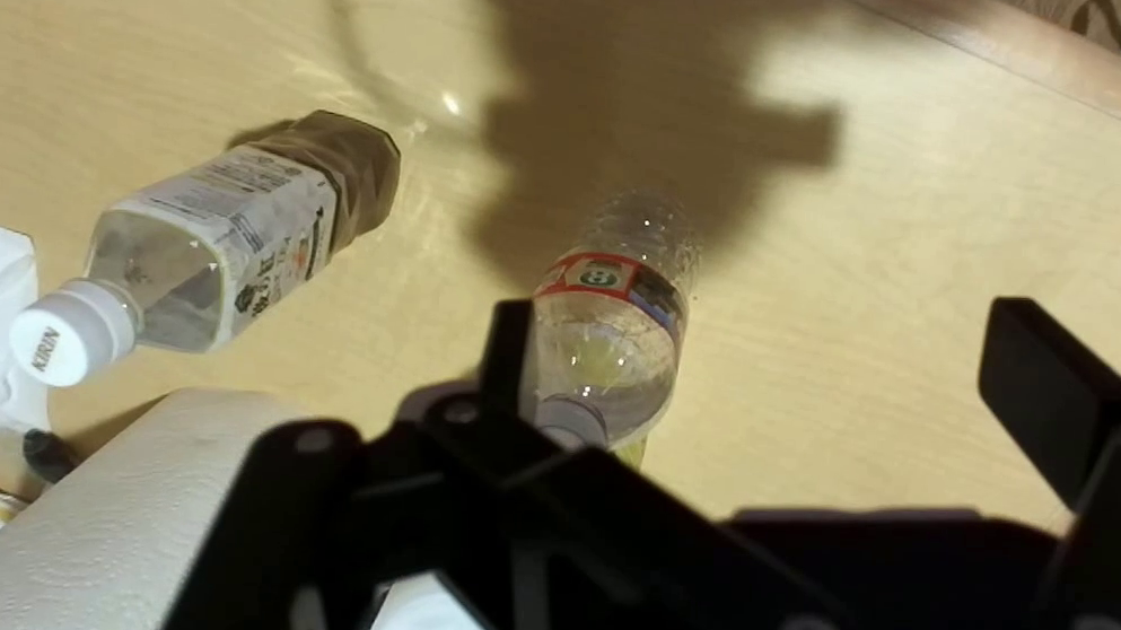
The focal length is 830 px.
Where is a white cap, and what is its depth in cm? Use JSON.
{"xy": [70, 335], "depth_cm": 27.1}
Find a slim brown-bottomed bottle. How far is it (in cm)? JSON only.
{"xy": [221, 236], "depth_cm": 31.6}
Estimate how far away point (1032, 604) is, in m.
0.078
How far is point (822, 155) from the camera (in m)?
0.424
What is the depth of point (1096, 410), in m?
0.125
